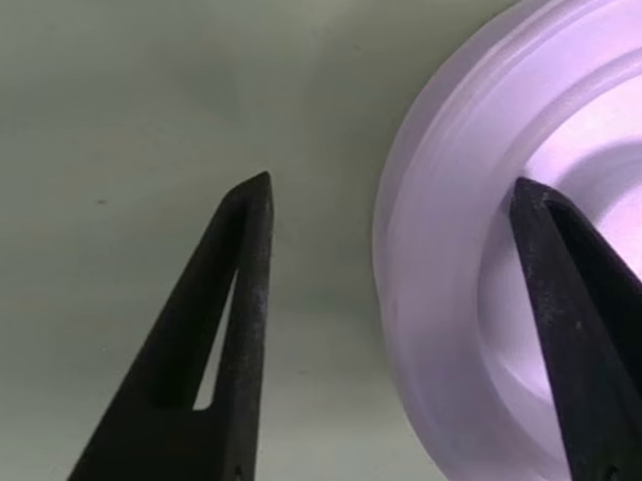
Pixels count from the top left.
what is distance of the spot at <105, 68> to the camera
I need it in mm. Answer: approx. 122 mm
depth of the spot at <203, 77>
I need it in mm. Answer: approx. 122 mm
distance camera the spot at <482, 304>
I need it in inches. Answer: approx. 5.6 in
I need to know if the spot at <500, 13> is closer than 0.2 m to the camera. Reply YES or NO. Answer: YES
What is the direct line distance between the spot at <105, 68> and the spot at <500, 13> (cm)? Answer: approx. 7.1 cm
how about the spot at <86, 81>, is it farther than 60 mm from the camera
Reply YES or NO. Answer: YES
